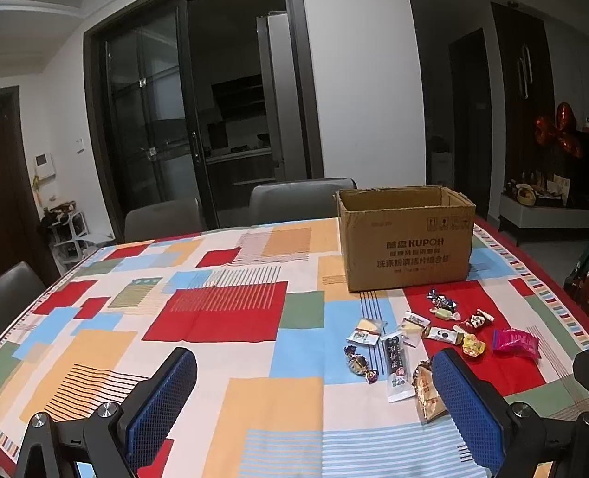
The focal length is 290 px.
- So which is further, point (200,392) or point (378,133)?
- Point (378,133).
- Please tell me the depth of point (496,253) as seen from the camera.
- ~0.55 m.
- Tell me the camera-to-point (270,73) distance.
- ~1.61 m.
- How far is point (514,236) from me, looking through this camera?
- ~2.06 m.
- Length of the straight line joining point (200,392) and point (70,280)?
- ~0.81 m.
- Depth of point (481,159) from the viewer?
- ~2.56 m.
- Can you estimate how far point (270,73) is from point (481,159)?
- ~2.39 m.
